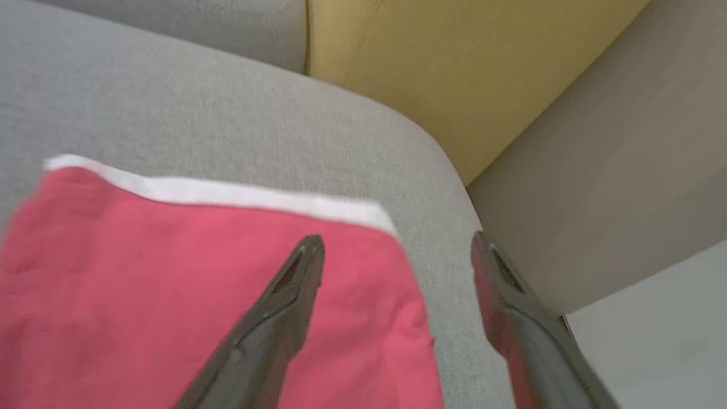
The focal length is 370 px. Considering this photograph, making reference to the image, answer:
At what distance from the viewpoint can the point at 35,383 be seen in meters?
0.120

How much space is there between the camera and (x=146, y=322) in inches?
5.62

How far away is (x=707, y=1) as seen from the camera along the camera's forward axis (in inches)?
13.44

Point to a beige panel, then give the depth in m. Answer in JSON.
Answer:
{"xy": [660, 140], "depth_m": 0.374}

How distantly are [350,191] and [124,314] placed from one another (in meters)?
0.153

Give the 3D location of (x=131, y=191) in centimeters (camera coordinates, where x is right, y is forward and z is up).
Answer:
(-10.8, 18.0, 0.6)

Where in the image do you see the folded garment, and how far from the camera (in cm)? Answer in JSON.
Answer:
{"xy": [137, 306], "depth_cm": 14.6}

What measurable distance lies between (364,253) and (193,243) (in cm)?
7.8

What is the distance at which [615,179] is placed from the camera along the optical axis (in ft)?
1.359

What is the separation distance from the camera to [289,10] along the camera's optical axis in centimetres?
44.6

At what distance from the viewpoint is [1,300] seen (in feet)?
0.435

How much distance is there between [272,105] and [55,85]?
12.5 centimetres

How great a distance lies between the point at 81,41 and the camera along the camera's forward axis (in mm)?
244

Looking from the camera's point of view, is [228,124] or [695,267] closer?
[228,124]

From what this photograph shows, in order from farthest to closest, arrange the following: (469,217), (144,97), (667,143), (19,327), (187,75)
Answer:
(667,143) → (469,217) → (187,75) → (144,97) → (19,327)

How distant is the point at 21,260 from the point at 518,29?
0.428m

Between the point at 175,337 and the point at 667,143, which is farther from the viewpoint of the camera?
the point at 667,143

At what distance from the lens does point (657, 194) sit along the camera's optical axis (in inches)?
14.63

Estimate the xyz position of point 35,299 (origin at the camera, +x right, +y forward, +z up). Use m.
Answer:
(-0.116, 0.134, -0.034)
